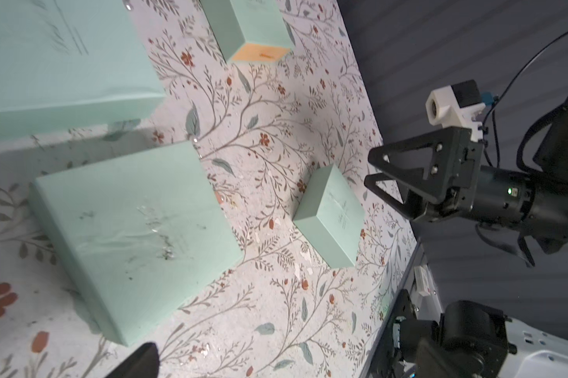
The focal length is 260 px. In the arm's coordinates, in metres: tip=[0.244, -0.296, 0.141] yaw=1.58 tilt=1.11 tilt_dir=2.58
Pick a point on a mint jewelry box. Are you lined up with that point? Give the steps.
Mint jewelry box: at (132, 219)
Where the gripper would land if lowered straight down: (146, 340)
Error right in the picture ≈ -0.034 m
Error up in the picture ≈ 0.062 m
Picture right, in the arm's axes = (cos(yaw), sin(yaw)) = (cos(1.58), sin(1.58)) = (-0.009, 1.000)
Picture up, in the arm's axes = (-sin(yaw), cos(yaw)) = (-1.000, -0.009)
Move = error right × picture right + error up × picture up = -0.034 × (-0.009, 1.000) + 0.062 × (-1.000, -0.009) = (-0.062, -0.035) m
Target = tip + move = (0.244, -0.296) + (-0.062, -0.035) = (0.182, -0.331) m
Distance to move = √((-0.062)² + (-0.035)²) = 0.071 m
Lined up (within 0.02 m)? 0.071 ≥ 0.02, so no
